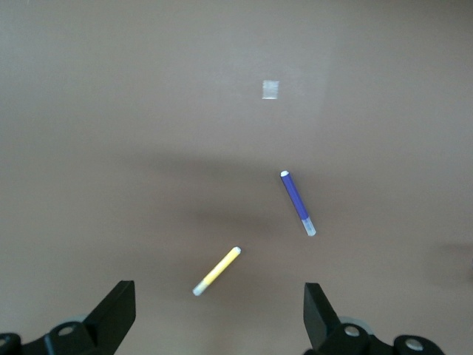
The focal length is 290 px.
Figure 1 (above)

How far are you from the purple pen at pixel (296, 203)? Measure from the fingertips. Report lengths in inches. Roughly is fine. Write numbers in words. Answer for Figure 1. Fifteen inches.
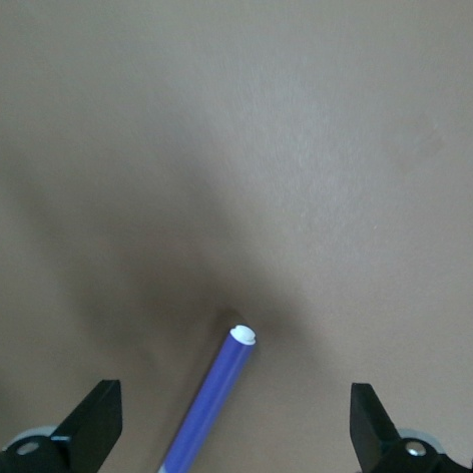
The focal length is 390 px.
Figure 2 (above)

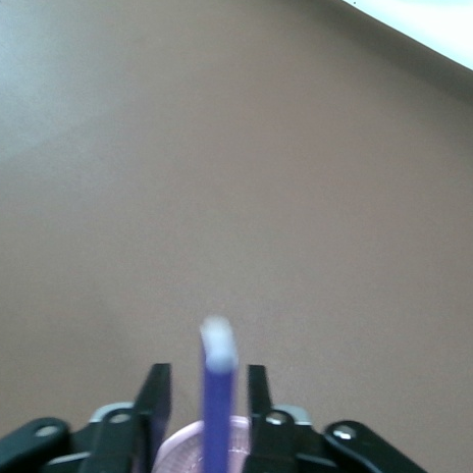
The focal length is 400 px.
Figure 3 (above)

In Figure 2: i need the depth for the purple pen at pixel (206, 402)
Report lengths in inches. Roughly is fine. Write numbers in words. Nine inches.
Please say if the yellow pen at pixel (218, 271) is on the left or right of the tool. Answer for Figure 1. Left.
